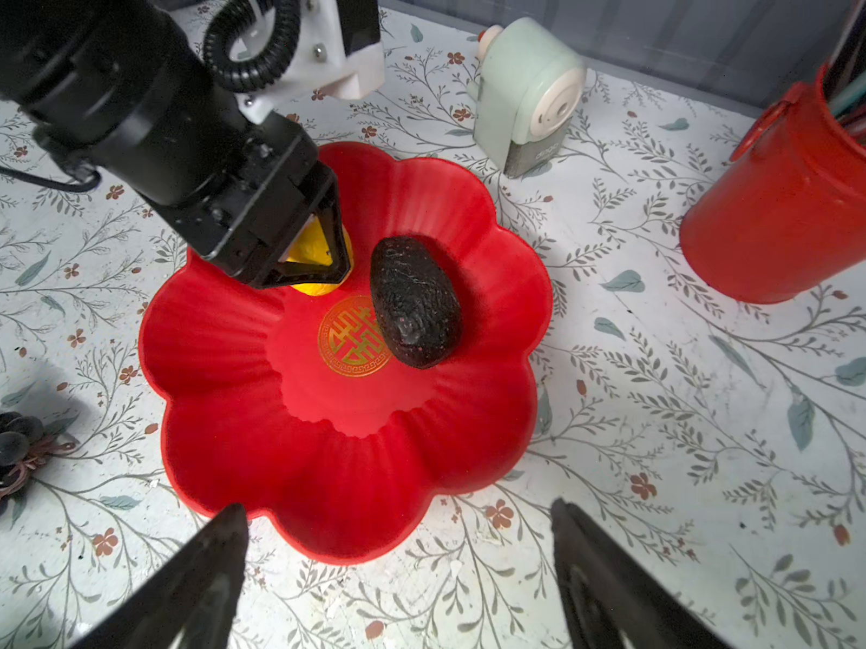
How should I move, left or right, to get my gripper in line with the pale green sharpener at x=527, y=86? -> Right, no doubt.
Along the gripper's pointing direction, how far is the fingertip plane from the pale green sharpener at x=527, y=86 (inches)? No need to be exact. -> That'd be 9 inches.
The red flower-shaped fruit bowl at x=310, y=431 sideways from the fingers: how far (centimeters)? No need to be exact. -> 6 centimeters to the left.
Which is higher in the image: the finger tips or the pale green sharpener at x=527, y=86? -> In the image, the pale green sharpener at x=527, y=86 appears higher than the finger tips.
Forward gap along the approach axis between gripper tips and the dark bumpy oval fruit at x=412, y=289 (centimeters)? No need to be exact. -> Roughly 14 centimeters.
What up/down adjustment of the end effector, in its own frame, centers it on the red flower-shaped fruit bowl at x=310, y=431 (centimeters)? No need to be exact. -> You'd move 9 centimeters down.
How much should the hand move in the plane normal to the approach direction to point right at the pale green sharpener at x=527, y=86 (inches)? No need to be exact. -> Shift 4 inches to the right and 4 inches up.
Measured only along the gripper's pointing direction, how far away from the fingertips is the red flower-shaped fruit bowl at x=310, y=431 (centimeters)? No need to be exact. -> Estimated 12 centimeters.
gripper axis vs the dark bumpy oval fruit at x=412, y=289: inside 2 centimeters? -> yes
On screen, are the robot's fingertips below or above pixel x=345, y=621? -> In the picture, the robot's fingertips are above pixel x=345, y=621.
